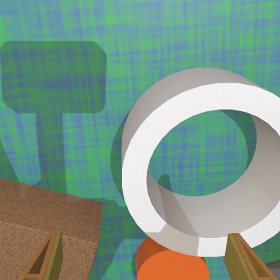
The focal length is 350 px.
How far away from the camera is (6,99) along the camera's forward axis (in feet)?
0.713

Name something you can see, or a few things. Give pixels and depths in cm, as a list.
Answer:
- cylinder (169, 275): 24.3 cm

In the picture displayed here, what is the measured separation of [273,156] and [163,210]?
0.235ft

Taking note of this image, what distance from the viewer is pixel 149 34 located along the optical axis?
0.208 meters

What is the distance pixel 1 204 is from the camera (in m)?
0.208

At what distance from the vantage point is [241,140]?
235mm

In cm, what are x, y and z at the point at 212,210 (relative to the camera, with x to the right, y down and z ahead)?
(4.7, 4.5, 22.9)

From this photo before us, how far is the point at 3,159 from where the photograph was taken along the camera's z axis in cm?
23.1

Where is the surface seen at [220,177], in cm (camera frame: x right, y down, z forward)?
(5.5, 2.6, 24.4)

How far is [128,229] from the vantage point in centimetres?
25.4

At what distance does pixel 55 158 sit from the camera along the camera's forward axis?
0.233 meters

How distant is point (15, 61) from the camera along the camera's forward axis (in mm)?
209

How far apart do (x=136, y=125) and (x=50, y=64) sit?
0.228 feet
